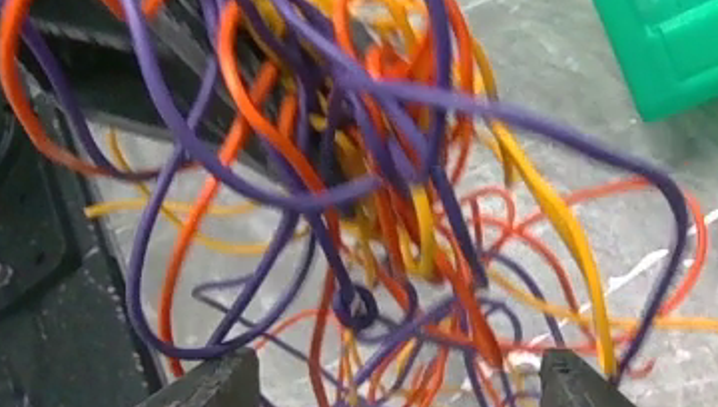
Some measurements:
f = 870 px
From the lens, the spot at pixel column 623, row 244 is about 29.2 cm away.
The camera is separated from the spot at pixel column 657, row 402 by 26.5 cm.
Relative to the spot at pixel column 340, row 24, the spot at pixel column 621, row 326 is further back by 14.1 cm.
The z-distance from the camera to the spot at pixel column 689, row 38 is 26.5 cm.
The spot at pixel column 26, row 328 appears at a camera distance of 40.5 cm.
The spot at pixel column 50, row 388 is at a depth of 38.3 cm.
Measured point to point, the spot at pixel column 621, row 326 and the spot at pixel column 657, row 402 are 2.7 cm apart.
